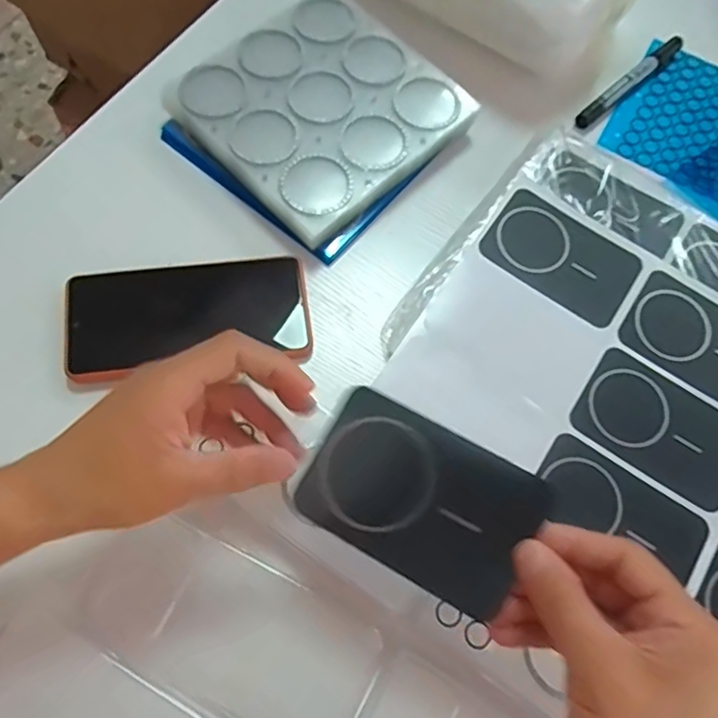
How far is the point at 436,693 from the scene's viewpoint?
1.061ft

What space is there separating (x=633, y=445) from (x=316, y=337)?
0.224 m

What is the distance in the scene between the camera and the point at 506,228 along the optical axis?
43.8 centimetres

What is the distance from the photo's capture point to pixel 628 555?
25.2 cm

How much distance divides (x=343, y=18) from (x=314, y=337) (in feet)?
0.894

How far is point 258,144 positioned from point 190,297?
0.125 meters

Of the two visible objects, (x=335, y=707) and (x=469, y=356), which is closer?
(x=335, y=707)

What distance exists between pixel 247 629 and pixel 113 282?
0.244 metres

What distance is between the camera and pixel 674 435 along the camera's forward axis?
0.394 metres

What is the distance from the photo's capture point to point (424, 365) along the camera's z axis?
1.309ft

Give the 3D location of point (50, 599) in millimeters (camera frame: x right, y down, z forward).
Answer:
(-177, 138, 330)

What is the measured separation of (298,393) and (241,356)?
0.118ft

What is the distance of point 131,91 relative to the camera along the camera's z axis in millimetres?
474

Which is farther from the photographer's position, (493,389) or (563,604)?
(493,389)

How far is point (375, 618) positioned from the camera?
33.6 cm

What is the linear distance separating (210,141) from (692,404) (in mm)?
391

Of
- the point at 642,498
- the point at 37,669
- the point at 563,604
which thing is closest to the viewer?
the point at 563,604

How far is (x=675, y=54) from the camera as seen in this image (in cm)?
53.5

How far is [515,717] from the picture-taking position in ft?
1.030

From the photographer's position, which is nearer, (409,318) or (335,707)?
(335,707)

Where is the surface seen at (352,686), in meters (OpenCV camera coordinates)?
(-0.004, 0.185, 0.327)

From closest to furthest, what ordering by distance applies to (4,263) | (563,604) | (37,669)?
(563,604) → (37,669) → (4,263)

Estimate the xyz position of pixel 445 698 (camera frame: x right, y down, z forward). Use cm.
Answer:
(4.8, 18.8, 32.2)
